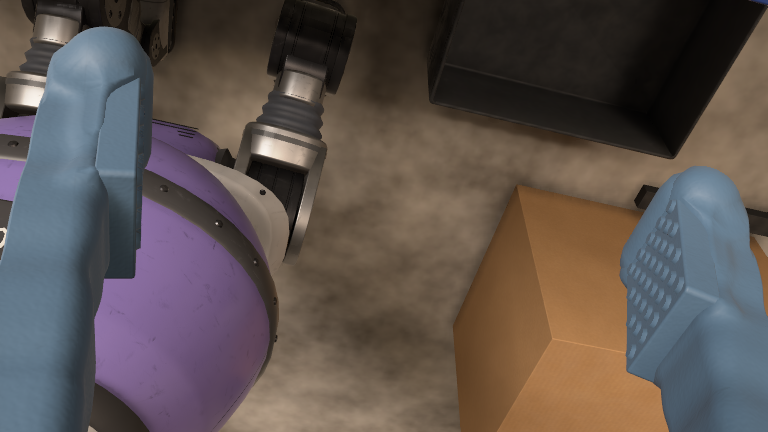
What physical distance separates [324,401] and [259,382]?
0.701ft

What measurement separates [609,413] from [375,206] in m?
0.690

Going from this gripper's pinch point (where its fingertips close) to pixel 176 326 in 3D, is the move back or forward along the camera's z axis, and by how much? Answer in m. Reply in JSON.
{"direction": "forward", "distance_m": 0.388}

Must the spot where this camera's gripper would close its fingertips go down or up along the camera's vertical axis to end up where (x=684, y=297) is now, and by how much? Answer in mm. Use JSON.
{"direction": "down", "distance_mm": 25}

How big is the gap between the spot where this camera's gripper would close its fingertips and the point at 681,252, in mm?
54

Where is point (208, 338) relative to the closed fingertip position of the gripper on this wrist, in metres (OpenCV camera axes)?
(-0.152, 0.114, 0.414)

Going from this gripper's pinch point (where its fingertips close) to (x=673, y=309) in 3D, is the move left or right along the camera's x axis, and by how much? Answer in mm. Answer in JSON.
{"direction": "right", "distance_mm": 42}

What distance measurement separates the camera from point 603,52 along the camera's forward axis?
4.365ft

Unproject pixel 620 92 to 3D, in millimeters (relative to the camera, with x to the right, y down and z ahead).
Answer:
(498, -260, 1383)

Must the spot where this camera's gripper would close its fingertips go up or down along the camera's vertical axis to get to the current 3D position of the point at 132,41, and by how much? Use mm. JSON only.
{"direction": "up", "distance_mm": 19}

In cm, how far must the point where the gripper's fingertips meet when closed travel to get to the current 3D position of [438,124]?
133.4

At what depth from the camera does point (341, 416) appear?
83.06 inches

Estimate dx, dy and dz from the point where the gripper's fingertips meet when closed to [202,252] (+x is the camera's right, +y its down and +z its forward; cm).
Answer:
(-16.2, 4.3, 43.4)

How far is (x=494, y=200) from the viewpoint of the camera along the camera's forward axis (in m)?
1.573

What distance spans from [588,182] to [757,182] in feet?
1.273

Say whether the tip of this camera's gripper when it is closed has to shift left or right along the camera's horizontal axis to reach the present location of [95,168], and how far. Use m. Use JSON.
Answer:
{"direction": "left", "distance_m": 0.045}

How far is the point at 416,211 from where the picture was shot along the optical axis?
62.95 inches

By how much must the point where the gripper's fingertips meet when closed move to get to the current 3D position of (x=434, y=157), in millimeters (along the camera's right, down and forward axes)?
(111, -122, 1368)

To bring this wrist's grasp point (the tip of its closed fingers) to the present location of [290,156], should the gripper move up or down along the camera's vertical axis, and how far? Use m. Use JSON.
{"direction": "up", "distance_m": 0.073}

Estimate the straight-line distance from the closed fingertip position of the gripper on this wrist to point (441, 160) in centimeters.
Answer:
138.3
